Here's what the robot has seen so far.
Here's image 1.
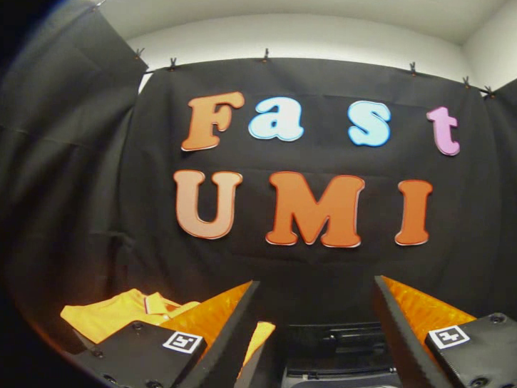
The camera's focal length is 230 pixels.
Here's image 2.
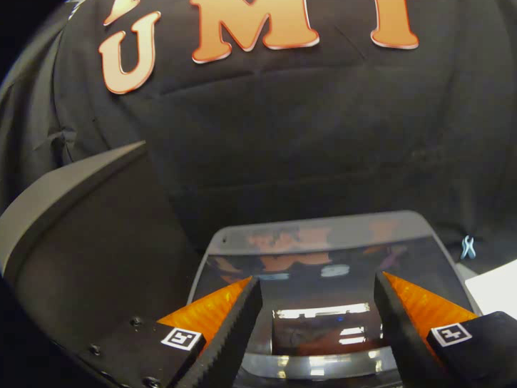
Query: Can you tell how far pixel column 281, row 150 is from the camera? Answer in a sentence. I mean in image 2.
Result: It's about 67.3cm away.
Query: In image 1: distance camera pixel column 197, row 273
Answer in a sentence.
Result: Its depth is about 105.8cm.
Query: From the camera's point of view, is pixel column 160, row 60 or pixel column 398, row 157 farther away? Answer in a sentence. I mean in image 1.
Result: It's pixel column 160, row 60.
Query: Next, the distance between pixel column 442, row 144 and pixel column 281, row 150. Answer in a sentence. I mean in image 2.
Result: My estimate is 55.1cm.
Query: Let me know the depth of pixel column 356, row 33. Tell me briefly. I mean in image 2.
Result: About 46.5cm.
